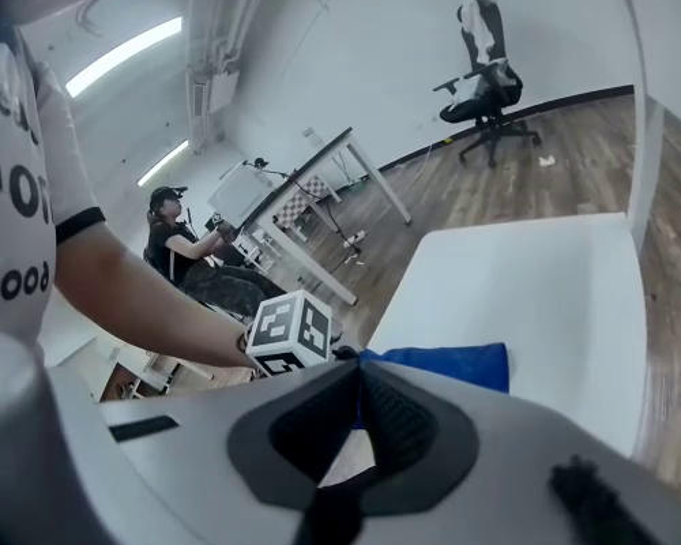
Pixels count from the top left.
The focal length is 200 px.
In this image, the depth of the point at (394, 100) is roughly 1.84 m.
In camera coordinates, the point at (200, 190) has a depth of 4.28 m.
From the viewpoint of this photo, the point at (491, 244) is 0.31 m away.
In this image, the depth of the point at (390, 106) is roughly 1.94 m.
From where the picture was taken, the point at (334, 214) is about 2.97 m away.
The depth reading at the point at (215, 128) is 4.03 m.
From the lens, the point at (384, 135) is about 2.32 m away.
